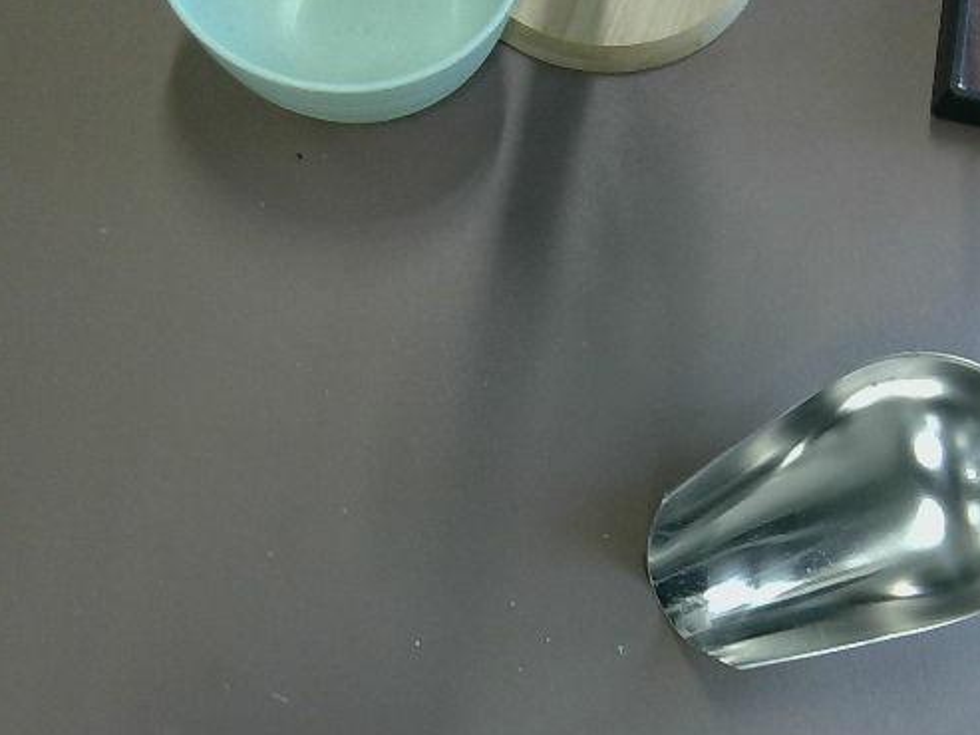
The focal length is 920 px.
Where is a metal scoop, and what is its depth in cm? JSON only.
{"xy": [889, 507], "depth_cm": 34.1}
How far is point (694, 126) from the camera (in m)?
0.39
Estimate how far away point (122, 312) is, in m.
0.35
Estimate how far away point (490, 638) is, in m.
0.34
